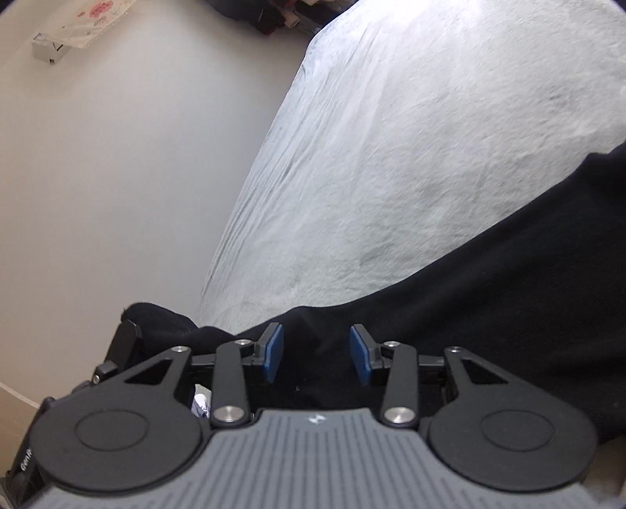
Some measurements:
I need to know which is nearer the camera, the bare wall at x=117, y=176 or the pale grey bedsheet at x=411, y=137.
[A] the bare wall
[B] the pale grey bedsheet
B
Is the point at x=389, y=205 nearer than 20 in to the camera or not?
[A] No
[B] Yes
B
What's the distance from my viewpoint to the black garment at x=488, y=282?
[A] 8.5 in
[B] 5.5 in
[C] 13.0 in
B
